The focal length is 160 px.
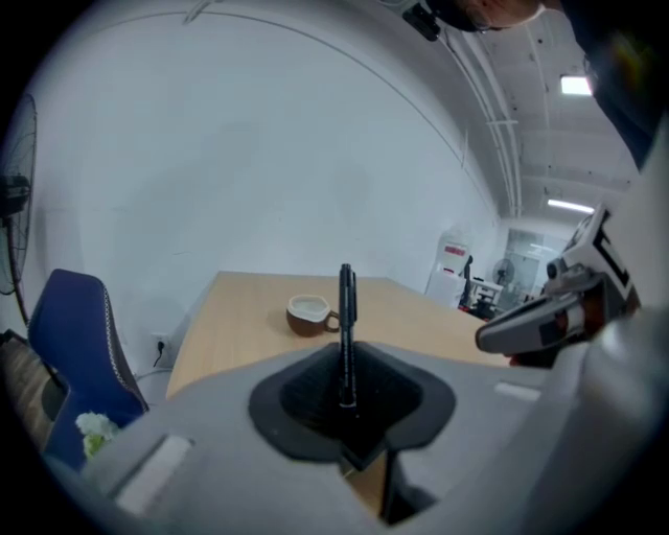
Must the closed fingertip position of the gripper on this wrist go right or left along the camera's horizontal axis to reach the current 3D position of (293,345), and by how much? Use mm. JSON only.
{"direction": "left", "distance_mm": 106}

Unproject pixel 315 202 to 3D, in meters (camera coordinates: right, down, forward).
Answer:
(-0.127, -0.297, 0.709)

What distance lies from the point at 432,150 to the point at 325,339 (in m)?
1.60

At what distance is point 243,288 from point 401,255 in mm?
1037

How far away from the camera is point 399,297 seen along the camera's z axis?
728mm

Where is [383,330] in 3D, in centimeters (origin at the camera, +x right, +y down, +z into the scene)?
(11.5, 18.5, 41.8)

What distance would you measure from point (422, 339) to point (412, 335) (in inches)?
1.25

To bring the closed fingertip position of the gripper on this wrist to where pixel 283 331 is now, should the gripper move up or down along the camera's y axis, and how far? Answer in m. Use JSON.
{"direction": "down", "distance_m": 0.095}

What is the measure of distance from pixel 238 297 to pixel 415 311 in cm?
62.7

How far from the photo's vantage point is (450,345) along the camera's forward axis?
376 mm

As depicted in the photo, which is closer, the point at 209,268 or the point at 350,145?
the point at 209,268

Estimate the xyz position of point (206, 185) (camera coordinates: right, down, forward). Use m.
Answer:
(-0.520, -0.306, 0.458)

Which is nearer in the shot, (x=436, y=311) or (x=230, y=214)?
(x=230, y=214)

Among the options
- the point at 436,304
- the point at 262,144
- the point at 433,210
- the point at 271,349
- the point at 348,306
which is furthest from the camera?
the point at 433,210

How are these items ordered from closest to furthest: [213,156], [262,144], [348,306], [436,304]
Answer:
[348,306], [213,156], [262,144], [436,304]

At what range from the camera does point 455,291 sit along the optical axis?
1255 millimetres

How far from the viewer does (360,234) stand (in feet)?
2.93

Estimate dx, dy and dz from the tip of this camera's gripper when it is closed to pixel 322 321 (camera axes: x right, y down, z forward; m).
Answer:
(-0.049, 0.064, 0.208)

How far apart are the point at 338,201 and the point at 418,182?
743 mm

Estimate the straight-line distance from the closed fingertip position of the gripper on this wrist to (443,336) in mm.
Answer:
473

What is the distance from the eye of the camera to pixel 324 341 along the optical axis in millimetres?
327

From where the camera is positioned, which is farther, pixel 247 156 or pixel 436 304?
pixel 436 304

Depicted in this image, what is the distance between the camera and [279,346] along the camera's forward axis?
0.28 m

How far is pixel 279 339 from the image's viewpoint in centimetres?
29.7

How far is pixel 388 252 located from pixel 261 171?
869 mm

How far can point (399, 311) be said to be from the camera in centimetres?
56.5

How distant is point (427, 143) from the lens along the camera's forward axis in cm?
103.1
